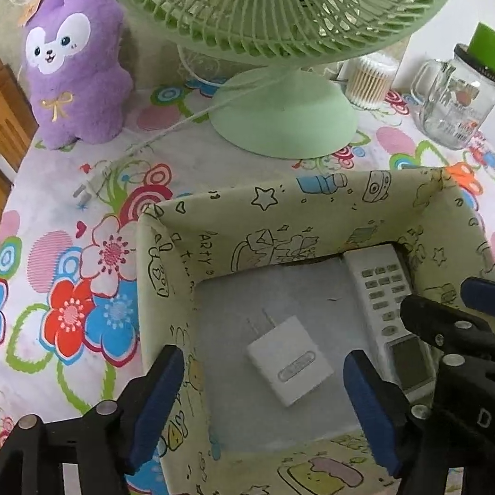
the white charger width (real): 1.5 inches
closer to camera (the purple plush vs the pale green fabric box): the pale green fabric box
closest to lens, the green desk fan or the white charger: the white charger
